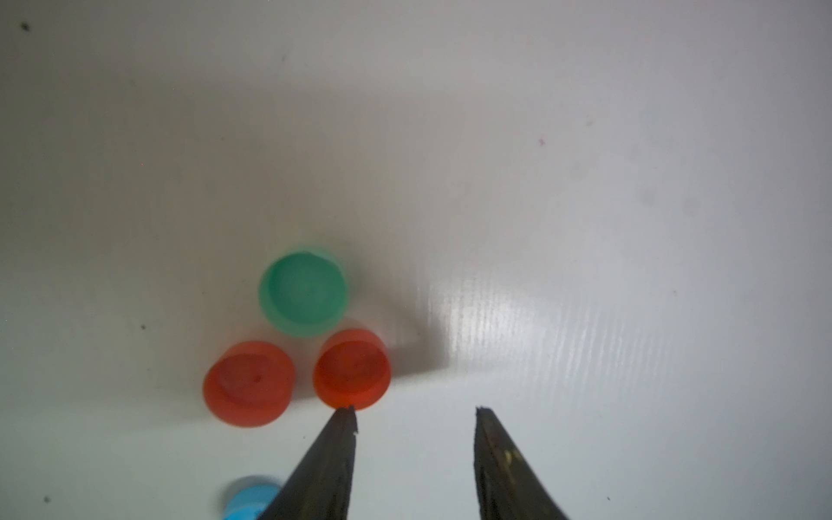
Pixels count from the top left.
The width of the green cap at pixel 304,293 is 2.9 cm.
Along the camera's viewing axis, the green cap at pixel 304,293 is 9.5 cm out.
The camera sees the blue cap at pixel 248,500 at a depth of 11.0 cm.
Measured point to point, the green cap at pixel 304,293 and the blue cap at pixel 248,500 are 8.2 cm apart.
